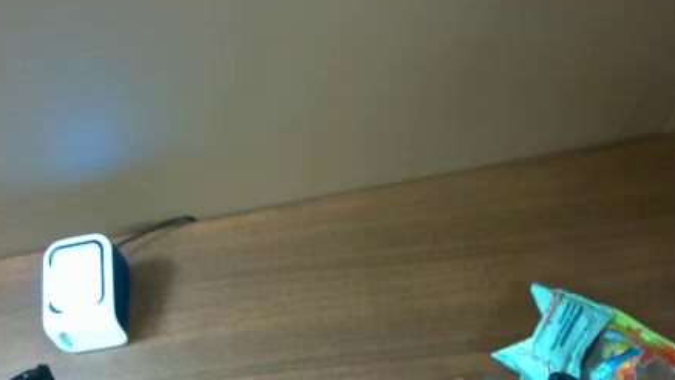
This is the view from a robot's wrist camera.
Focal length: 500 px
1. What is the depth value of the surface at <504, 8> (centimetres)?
51.3
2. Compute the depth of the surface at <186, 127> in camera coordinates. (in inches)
22.2
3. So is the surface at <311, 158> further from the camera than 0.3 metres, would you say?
Yes.
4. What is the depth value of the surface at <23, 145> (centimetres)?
54.4
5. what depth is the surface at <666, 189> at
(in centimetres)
65.1
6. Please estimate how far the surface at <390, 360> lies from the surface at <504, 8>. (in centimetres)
38.2
